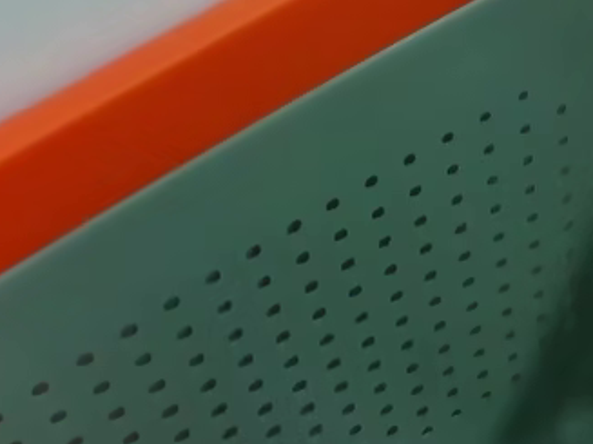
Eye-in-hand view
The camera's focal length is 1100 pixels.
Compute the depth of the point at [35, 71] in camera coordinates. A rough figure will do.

20 centimeters

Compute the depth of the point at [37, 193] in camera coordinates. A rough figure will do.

19 centimeters

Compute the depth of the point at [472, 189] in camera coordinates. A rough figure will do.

26 centimeters

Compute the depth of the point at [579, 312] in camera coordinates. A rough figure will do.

32 centimeters

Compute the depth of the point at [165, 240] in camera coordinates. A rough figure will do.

22 centimeters

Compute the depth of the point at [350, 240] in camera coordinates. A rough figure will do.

25 centimeters

